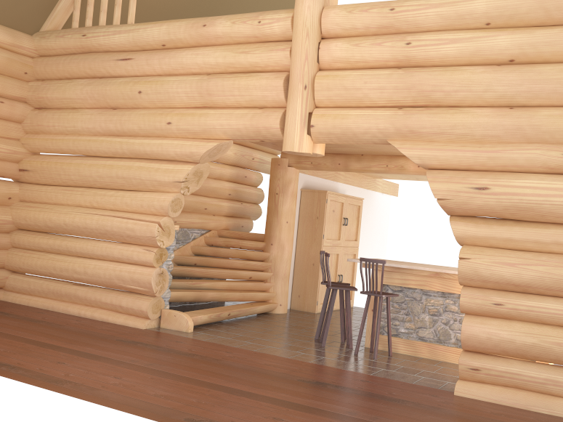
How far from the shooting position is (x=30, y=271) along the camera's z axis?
1053 centimetres

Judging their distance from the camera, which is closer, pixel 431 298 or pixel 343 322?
pixel 431 298

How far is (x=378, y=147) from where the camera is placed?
33.6 feet

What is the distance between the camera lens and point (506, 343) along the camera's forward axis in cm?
671

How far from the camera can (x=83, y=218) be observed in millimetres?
9874

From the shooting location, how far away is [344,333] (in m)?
9.84

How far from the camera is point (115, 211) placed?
9811mm

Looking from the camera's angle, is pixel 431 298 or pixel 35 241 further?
pixel 35 241

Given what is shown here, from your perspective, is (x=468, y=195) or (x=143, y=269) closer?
(x=468, y=195)

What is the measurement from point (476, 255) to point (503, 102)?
67.5 inches

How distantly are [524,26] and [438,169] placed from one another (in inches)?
71.6

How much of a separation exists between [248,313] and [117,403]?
5.51 metres

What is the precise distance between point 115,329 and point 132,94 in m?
3.44

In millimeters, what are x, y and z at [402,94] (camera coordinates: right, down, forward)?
(1428, -1375, 7549)

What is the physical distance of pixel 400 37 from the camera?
25.2 feet

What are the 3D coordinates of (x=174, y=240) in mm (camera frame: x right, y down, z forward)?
(-1593, 446, 9696)

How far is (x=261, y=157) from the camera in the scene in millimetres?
13620

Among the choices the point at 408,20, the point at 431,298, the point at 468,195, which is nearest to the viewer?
the point at 468,195

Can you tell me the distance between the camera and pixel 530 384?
659 centimetres

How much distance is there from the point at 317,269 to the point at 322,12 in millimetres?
5724

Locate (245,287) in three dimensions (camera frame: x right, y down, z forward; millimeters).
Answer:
(-640, 1378, 11643)

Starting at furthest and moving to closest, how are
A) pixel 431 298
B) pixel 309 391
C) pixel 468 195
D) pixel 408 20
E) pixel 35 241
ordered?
pixel 35 241
pixel 431 298
pixel 408 20
pixel 468 195
pixel 309 391

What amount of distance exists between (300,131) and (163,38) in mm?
2828
